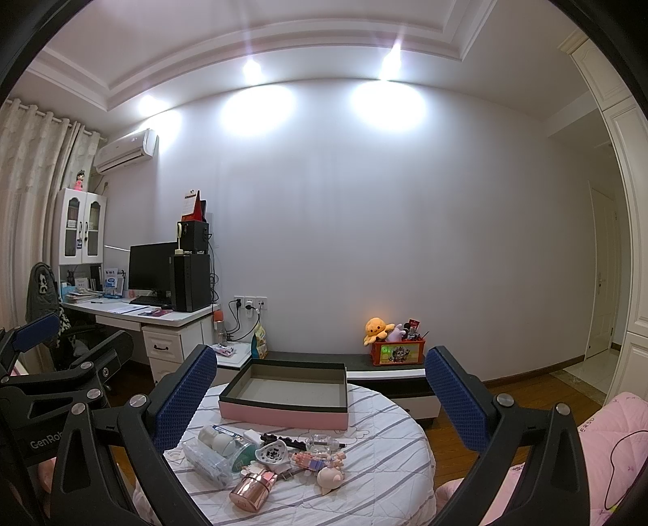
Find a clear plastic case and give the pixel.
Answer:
(207, 461)

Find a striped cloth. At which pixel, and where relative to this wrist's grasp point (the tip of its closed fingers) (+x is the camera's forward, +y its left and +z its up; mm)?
[389,486], offset (141, -107, -283)

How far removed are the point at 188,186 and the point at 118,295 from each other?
1168 millimetres

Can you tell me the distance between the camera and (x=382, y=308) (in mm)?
1620

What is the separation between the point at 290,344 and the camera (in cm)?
167.3

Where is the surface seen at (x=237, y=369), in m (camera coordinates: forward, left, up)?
(1.311, 0.466, -0.526)

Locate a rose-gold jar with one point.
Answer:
(253, 490)

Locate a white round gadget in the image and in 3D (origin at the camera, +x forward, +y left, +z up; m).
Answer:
(272,452), at (0.339, 0.077, -0.294)

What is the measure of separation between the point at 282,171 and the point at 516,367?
2.501 metres

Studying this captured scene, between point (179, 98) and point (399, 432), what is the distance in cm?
263.9

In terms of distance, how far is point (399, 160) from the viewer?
5.133ft

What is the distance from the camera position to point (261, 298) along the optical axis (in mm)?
1668

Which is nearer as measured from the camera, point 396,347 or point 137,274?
point 396,347

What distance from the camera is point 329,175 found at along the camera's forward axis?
5.255 ft

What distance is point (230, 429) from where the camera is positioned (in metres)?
0.417

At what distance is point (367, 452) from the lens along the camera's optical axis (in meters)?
0.358

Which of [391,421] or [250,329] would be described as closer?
[391,421]

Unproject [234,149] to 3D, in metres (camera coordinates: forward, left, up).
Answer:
(1.638, 0.637, 0.968)

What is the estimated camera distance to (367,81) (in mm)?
1546

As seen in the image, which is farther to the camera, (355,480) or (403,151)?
(403,151)

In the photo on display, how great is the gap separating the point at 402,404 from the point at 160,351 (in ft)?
4.654
